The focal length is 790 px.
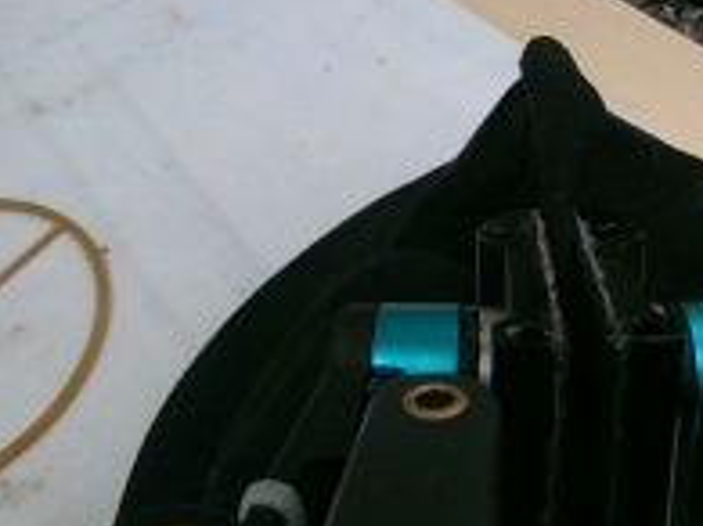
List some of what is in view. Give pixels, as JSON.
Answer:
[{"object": "hat", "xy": [304, 354]}]

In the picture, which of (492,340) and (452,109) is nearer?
(492,340)

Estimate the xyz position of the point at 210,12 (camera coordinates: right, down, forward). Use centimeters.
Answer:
(-8.4, -15.4, 49.5)

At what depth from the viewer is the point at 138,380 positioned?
0.352 metres

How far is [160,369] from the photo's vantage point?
1.158ft

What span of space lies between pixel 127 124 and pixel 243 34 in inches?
3.50

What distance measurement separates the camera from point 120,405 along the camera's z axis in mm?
345

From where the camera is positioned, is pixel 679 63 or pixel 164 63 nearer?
pixel 679 63

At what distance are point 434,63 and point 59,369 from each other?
0.807ft

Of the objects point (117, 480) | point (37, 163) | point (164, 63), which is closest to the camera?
point (117, 480)

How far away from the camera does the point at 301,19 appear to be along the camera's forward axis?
1.570 ft

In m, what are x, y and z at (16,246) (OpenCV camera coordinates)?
(-0.159, -0.008, 0.406)

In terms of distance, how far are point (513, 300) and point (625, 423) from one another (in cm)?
1.8

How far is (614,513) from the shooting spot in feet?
0.260

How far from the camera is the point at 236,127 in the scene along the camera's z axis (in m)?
0.433

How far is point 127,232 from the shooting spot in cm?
40.1

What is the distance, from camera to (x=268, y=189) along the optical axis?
403 millimetres
